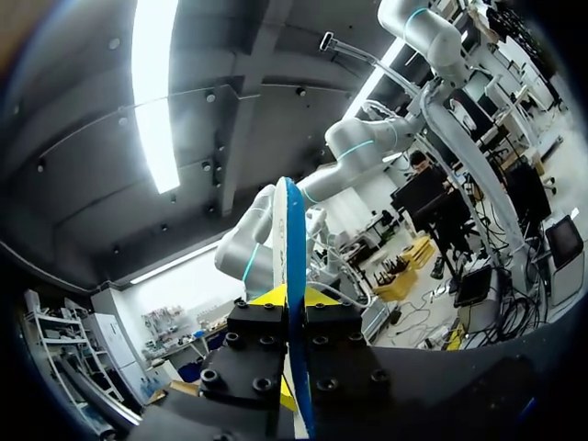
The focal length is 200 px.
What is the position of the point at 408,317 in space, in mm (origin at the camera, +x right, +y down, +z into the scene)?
(1026, 931, 1377)

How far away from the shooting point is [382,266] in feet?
7.210

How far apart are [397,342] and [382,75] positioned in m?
3.381

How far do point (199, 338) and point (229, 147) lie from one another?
3785 mm

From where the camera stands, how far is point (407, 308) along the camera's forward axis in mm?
1537

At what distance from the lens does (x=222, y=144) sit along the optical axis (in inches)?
111.90

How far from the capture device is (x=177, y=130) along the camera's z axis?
7.359 ft

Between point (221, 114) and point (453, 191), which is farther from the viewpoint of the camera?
point (221, 114)

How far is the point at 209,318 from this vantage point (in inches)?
143.96

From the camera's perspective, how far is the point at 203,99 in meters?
2.104

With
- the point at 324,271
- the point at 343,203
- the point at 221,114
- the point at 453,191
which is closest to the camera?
the point at 453,191

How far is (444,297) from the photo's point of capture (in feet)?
3.961

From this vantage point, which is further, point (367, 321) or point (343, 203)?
point (343, 203)

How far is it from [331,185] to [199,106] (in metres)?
2.590

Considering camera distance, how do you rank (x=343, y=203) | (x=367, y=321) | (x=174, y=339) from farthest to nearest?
1. (x=343, y=203)
2. (x=174, y=339)
3. (x=367, y=321)

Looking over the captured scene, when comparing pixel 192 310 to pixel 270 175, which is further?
pixel 270 175

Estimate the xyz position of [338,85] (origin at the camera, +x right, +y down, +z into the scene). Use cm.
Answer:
(86.0, -261.2, 322.3)

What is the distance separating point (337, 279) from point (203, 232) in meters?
3.843

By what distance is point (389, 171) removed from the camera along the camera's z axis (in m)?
6.238

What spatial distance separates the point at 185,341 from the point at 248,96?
185.36 inches

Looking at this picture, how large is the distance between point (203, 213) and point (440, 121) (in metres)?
4.803

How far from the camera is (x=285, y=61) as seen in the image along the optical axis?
2038 mm

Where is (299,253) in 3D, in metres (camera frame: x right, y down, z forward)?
(0.002, 0.020, 0.100)
